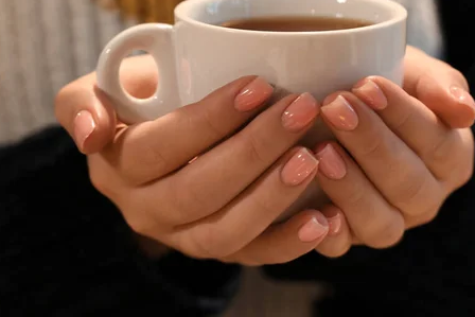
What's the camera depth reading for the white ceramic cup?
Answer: 29.5cm, roughly.
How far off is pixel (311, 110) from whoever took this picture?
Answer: Close to 29.7cm.
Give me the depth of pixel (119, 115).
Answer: Roughly 33.0cm from the viewpoint.
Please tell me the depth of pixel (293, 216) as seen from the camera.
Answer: Roughly 32.3cm.
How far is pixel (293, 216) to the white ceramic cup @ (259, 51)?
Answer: Roughly 6.6cm.
